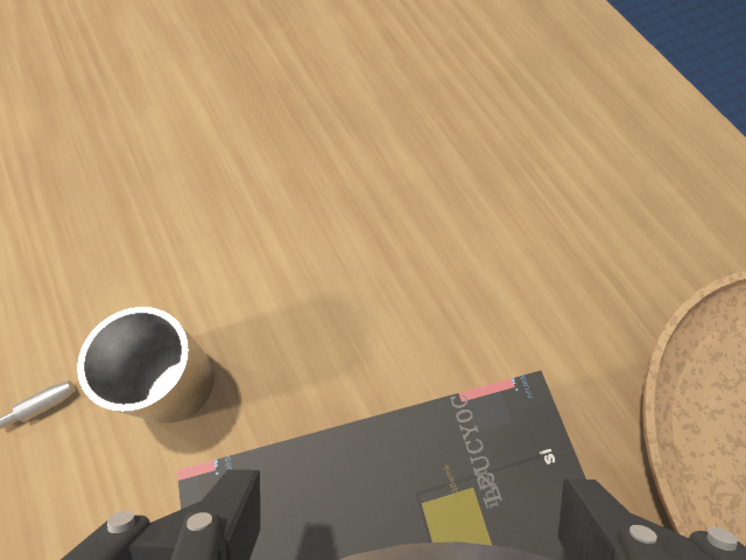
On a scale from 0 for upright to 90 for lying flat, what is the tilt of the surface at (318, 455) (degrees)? 90
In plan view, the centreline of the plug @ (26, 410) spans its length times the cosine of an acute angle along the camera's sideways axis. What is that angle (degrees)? 32
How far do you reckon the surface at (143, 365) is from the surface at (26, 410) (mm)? 57
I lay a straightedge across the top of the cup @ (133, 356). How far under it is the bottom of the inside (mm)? 48
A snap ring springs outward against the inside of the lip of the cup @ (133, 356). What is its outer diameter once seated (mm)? 41
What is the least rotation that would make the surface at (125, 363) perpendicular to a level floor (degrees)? 2
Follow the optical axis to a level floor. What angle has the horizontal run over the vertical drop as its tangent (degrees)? 24
